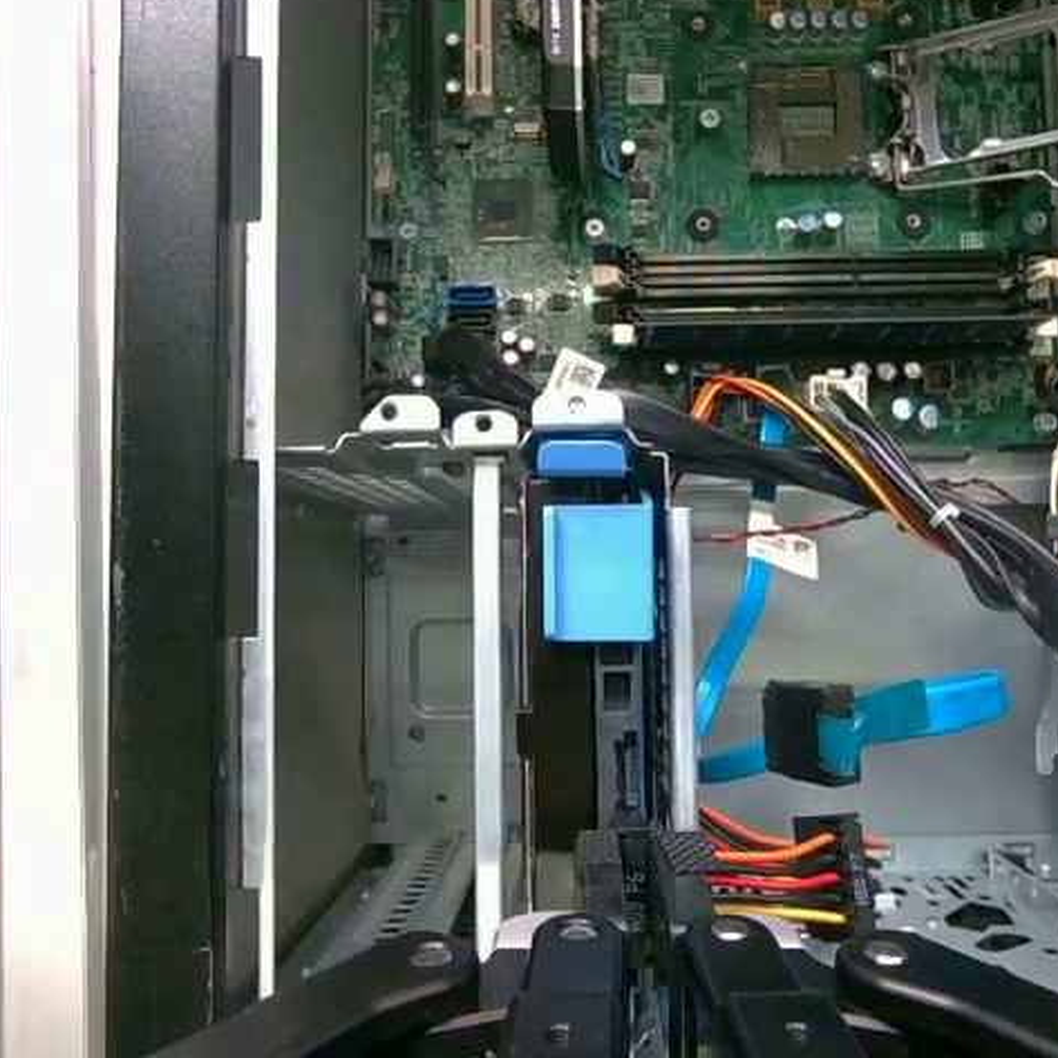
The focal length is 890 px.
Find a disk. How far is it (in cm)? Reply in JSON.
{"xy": [591, 634], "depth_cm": 16.7}
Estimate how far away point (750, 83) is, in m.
0.317
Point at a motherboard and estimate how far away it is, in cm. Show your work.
Location: (766, 142)
Endpoints: (372, 215), (1052, 215)
Apparent span = 1052 − 372 = 680 px
Actual span ≈ 24.1 cm
Distance from the camera = focal length × actual span ÷ apparent span = 890 × 24.1 ÷ 680 = 31.5 cm
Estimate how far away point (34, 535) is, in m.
0.333
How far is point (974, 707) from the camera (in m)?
0.186
